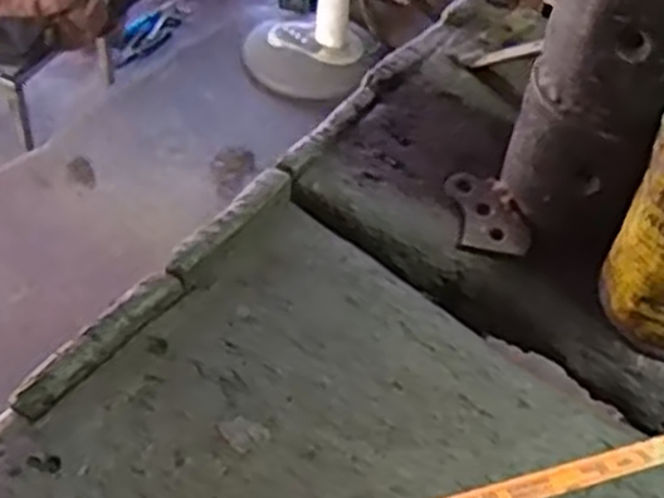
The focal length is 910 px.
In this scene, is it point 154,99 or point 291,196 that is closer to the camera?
point 291,196

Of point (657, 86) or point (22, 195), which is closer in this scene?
point (657, 86)

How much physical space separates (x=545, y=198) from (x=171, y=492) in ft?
0.770

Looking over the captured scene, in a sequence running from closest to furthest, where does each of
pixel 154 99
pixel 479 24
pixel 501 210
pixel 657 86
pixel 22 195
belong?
1. pixel 657 86
2. pixel 501 210
3. pixel 479 24
4. pixel 22 195
5. pixel 154 99

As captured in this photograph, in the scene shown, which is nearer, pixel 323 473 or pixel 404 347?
pixel 323 473

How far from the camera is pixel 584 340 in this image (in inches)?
18.43

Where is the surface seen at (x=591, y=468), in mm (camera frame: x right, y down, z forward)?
(117, 98, 413)

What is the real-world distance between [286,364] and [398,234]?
4.19 inches

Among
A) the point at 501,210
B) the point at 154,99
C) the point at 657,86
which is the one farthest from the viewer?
the point at 154,99

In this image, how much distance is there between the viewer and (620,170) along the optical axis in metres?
0.436

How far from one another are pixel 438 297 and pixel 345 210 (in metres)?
0.070

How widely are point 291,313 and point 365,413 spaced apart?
65 millimetres

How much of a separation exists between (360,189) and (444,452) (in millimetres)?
159

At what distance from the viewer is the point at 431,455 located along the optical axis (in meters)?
0.411

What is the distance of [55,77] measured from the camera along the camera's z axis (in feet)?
7.129

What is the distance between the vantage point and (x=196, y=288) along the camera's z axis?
457mm

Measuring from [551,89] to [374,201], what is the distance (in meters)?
0.118

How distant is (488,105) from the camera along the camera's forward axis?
562mm

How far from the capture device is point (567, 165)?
453 mm

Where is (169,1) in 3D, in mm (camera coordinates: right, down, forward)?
(-446, -679, 2485)

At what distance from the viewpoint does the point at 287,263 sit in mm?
476

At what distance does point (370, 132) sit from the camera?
536 mm

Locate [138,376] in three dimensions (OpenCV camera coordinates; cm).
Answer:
(-8.8, 5.8, 42.5)
